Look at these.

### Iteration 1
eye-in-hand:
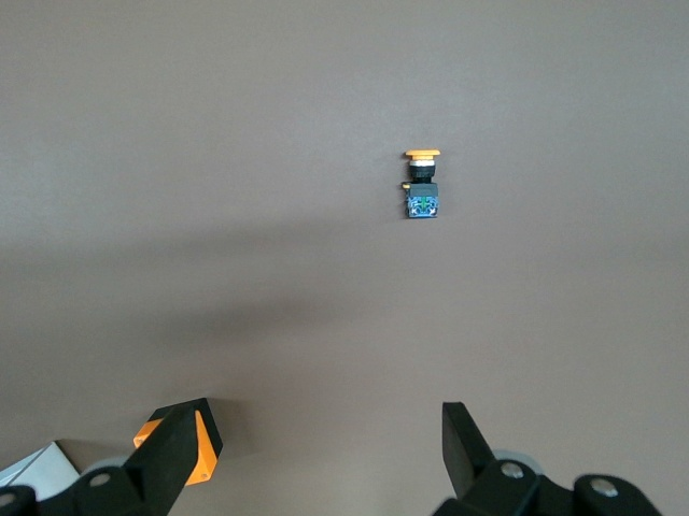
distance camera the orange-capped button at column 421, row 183 0.474 m.
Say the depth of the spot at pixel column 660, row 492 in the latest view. 0.591 m.
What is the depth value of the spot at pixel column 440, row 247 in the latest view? 0.513 m.

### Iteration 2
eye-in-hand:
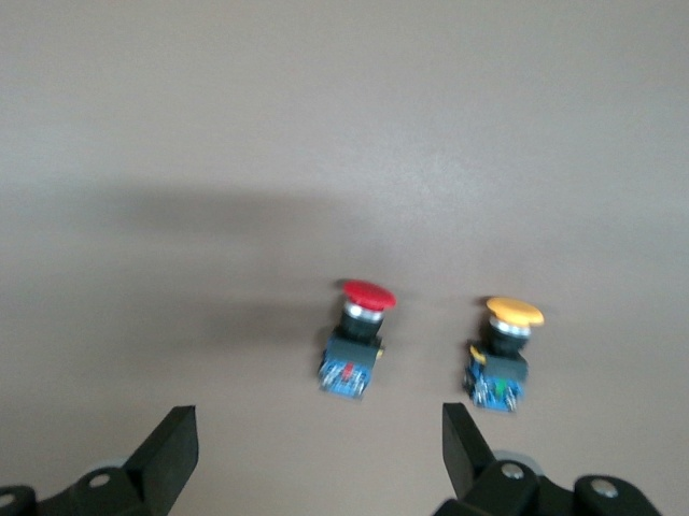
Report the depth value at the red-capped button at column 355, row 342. 0.286 m.
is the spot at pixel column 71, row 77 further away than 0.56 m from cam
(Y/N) N.
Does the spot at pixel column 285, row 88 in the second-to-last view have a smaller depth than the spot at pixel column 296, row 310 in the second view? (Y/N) N.
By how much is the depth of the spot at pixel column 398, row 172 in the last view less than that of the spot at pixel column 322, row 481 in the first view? 0.281 m.
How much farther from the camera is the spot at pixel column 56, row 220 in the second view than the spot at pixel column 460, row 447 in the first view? 0.166 m.
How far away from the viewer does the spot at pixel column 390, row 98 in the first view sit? 0.477 m.
